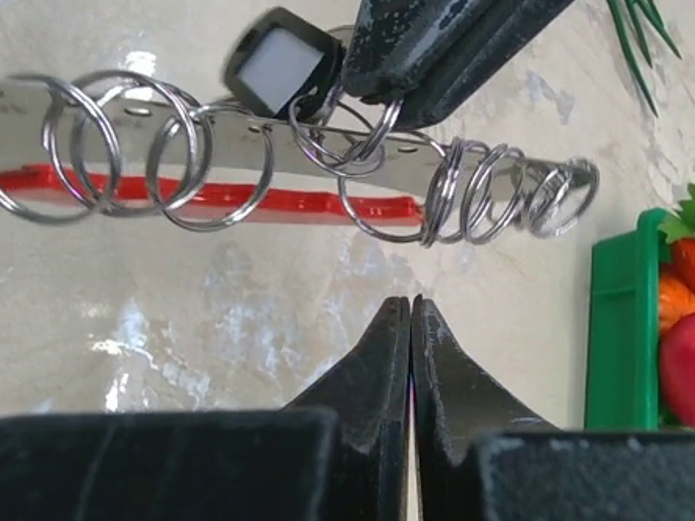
- Could you estimate how much farther the spot at pixel (47,343) is from the camera than the spot at pixel (246,89)?
(A) 163 mm (B) 242 mm (C) 109 mm (D) 73 mm
- (A)
- Tell me whether the spot at pixel (327,116) is closer to the camera than the spot at pixel (655,218).
(A) No (B) Yes
- (B)
- Range to the spot at pixel (559,307)?
(A) 210 mm (B) 305 mm (C) 445 mm
- (C)
